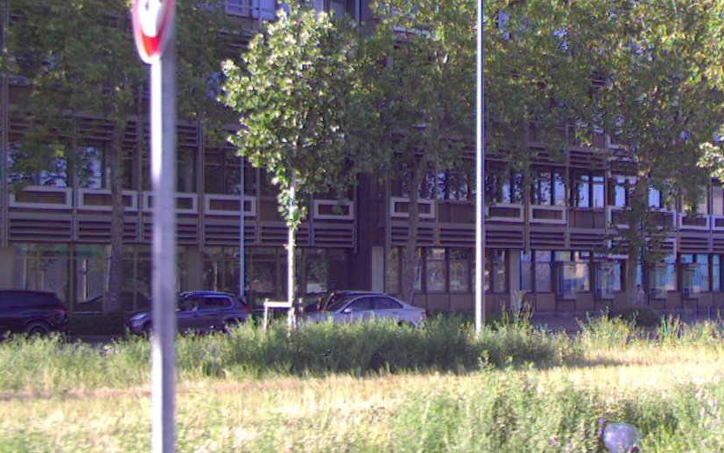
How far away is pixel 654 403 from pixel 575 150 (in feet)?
130

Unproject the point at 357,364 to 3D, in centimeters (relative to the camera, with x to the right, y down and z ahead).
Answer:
(-5, 193, 1268)

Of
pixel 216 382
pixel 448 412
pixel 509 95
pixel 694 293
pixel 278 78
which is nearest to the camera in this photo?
pixel 448 412

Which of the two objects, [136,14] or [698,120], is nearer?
[136,14]

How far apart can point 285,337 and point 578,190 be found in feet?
123

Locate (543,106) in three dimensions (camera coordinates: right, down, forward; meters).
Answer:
(6.83, -4.33, 32.27)

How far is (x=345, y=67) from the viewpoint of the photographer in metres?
14.3

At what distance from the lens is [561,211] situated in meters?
43.1

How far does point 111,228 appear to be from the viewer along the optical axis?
31120mm

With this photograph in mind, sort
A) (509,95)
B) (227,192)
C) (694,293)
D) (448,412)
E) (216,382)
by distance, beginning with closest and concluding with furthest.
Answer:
(448,412) → (216,382) → (509,95) → (227,192) → (694,293)

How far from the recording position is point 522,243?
4190cm

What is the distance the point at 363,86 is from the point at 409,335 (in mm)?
16729

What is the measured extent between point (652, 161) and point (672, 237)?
12546mm

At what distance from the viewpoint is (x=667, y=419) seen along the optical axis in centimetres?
652

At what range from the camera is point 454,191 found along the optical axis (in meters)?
43.1

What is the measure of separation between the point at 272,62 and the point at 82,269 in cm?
3868

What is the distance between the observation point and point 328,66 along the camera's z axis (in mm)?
14325

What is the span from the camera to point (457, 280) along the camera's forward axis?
138 ft

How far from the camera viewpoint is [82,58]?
84.9ft

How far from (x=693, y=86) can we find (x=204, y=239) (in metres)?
22.0

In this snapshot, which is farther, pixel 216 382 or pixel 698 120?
pixel 698 120

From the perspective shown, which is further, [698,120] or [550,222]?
[550,222]

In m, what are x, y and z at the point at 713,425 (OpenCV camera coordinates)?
(2.43, 1.32, 5.73)
